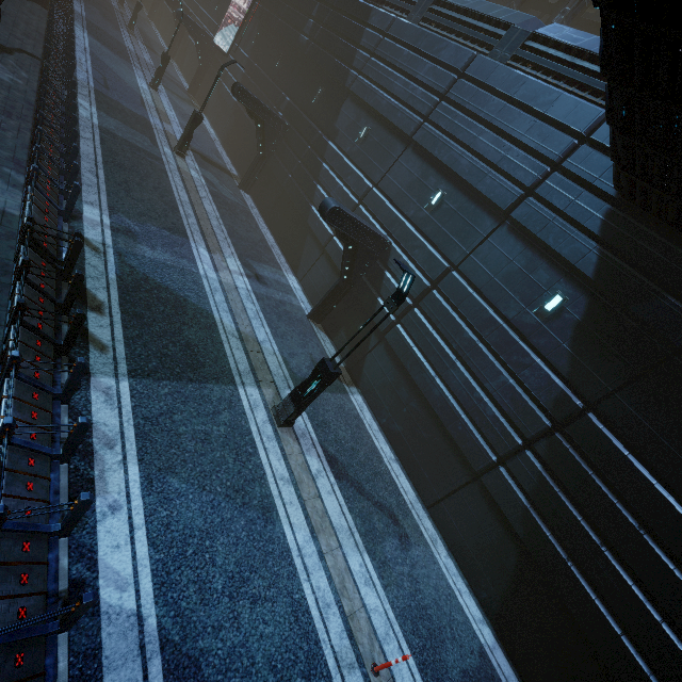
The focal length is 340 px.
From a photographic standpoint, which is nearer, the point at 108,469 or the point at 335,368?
the point at 108,469

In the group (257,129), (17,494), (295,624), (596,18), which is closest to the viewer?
(17,494)

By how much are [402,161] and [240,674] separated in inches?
654

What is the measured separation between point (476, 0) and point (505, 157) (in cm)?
871

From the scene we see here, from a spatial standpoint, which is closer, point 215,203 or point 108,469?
point 108,469

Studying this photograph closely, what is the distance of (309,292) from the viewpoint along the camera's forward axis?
17.3 meters

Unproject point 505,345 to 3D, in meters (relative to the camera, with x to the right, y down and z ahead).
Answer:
(5.11, 0.15, 10.59)

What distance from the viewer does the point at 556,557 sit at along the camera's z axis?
8.93 meters

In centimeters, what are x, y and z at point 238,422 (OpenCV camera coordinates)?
(-267, 212, 887)

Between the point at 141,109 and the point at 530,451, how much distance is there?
26444 mm

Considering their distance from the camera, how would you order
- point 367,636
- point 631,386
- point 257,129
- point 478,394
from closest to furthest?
1. point 367,636
2. point 631,386
3. point 478,394
4. point 257,129

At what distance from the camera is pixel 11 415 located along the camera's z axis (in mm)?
5145

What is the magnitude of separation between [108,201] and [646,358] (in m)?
16.9

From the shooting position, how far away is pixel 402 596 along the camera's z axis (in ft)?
27.9

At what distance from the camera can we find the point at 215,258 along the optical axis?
13.9 meters

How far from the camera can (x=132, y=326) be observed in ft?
28.7

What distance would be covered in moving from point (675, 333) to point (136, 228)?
15920 millimetres

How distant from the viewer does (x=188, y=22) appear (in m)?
28.2

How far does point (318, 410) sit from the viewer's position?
11.4 meters

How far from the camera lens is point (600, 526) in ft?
27.8

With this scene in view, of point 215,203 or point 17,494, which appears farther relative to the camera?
point 215,203

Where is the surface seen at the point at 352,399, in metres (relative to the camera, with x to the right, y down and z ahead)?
(0.44, 2.28, 13.40)

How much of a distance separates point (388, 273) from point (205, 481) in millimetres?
10188
